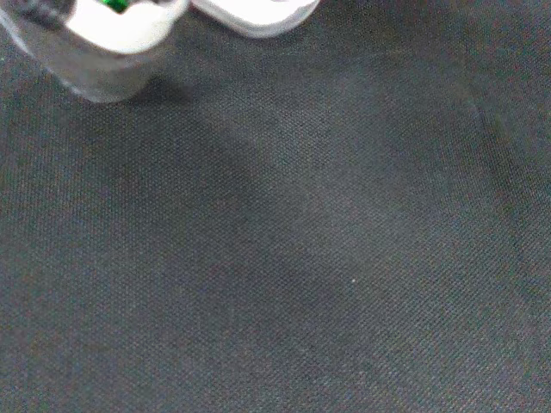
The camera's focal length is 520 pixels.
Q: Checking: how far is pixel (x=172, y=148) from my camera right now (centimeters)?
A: 12.5 centimeters
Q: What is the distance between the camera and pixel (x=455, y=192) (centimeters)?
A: 13.3 centimeters
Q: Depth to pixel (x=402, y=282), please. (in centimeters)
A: 12.2 centimeters
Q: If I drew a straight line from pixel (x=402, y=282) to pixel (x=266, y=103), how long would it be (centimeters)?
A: 5.5 centimeters
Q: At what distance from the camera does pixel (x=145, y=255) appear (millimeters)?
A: 114 millimeters
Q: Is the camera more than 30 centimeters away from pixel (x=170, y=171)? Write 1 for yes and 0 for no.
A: 0
